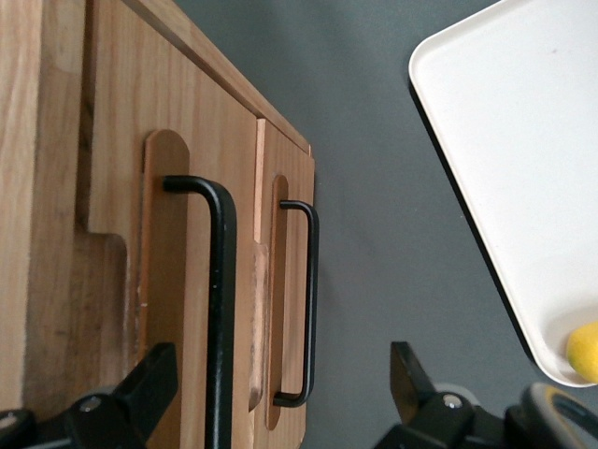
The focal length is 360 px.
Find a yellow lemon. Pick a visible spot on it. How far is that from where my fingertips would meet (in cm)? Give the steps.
Where the fingertips would meet: at (280, 348), depth ≈ 15.5 cm
Yellow lemon: at (582, 343), depth ≈ 31.8 cm
Forward = object depth − fingertip depth = 31.8 − 15.5 = 16.3 cm
Right of the fingertips ≈ 25.9 cm
Down from the fingertips ≈ 5.3 cm
Straight-line distance = √(forward² + right² + down²) = √(16.3² + 25.9² + 5.3²) = 31.1 cm
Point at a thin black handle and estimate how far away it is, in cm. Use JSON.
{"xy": [283, 399], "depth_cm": 29.3}
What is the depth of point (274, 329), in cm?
29.4
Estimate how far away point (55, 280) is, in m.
0.111
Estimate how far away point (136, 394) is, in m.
0.107
